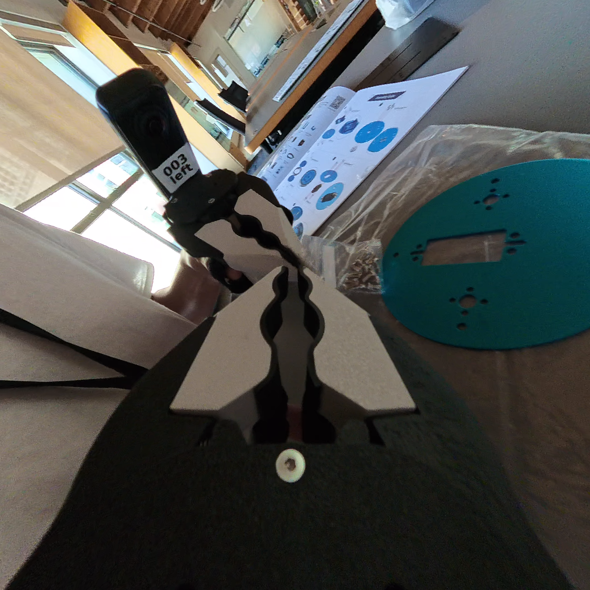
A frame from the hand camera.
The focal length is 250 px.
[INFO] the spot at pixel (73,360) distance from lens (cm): 21
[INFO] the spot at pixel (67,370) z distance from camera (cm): 20
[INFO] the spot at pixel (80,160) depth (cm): 217
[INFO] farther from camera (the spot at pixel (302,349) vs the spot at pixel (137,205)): spot at pixel (137,205)
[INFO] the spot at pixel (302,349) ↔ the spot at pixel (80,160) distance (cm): 299
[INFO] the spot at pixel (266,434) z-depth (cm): 16
